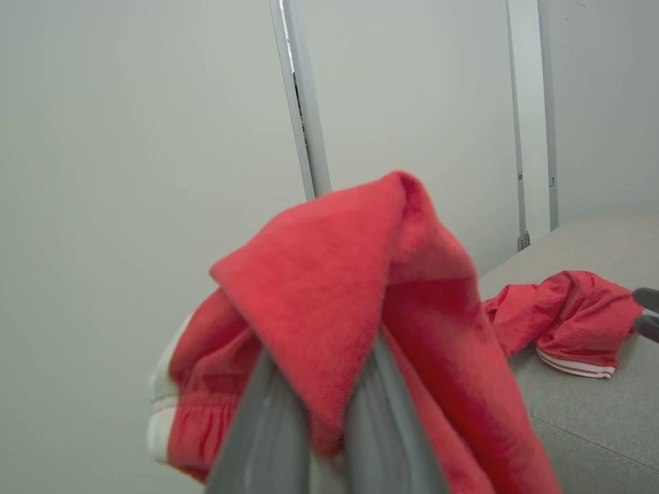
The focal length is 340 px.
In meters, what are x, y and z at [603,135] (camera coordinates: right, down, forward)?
(0.849, -0.346, 0.998)

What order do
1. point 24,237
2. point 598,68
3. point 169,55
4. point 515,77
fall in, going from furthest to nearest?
point 515,77
point 598,68
point 169,55
point 24,237

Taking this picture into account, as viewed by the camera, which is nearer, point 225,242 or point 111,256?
point 111,256

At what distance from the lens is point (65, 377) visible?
0.520 meters

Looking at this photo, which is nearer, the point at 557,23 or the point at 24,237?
the point at 24,237

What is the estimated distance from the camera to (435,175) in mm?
1047

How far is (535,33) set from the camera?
1.054 metres

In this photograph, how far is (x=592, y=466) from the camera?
354mm

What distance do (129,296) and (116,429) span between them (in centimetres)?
23.1

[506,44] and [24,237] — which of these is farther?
[506,44]

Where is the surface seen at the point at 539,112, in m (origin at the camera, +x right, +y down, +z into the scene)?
(0.734, -0.472, 1.137)

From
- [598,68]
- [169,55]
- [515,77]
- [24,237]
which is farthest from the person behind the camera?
[515,77]

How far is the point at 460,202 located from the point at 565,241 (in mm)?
359

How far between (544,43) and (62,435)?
1.553m

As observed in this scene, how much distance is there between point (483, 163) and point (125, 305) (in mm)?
1198

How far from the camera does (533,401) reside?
1.387 feet

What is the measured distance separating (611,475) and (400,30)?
98.1 cm

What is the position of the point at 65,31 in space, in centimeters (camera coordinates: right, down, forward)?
(-38.7, -31.6, 46.7)

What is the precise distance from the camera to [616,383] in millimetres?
397

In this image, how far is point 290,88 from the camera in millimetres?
704

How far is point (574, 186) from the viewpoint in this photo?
111.5cm

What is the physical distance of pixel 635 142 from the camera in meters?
0.941

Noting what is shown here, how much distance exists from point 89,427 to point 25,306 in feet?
0.742
